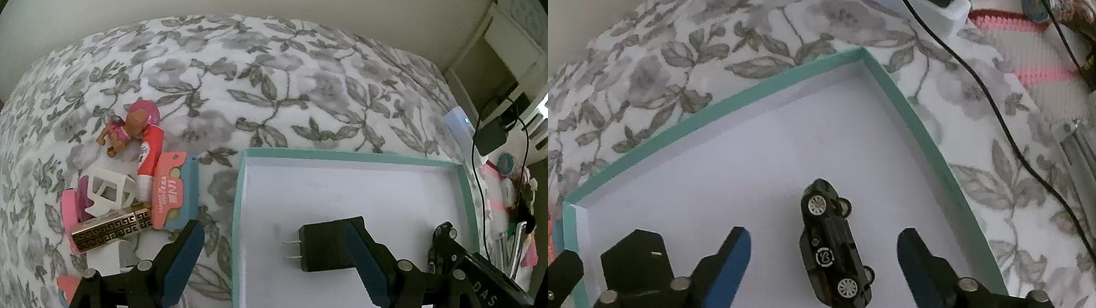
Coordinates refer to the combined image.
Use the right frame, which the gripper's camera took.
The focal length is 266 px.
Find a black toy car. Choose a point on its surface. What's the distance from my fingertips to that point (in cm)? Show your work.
Where the fingertips would meet: pixel (823, 233), depth: about 12.9 cm
Black toy car: pixel (834, 254), depth: about 12.3 cm
Forward = object depth - fingertip depth = 12.3 - 12.9 = -0.6 cm
Right of the fingertips: about 0.5 cm
Down from the fingertips: about 0.9 cm
Distance = sqrt(forward^2 + right^2 + down^2) = sqrt((-0.6)^2 + 0.5^2 + 0.9^2) = 1.2 cm
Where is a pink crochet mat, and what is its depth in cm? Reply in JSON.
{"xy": [1033, 60], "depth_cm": 21.4}
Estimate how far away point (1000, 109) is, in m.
0.181
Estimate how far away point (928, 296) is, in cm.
7.5
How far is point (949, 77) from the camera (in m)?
0.195
